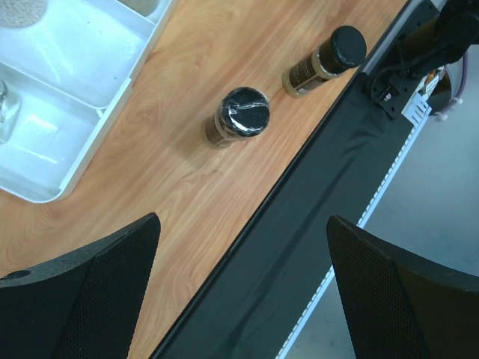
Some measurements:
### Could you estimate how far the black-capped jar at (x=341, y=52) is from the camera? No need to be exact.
Approximately 27 cm

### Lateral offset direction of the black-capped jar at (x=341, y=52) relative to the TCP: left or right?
Right

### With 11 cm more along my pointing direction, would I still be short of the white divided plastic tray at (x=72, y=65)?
Yep

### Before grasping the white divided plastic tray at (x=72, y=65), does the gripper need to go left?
Yep

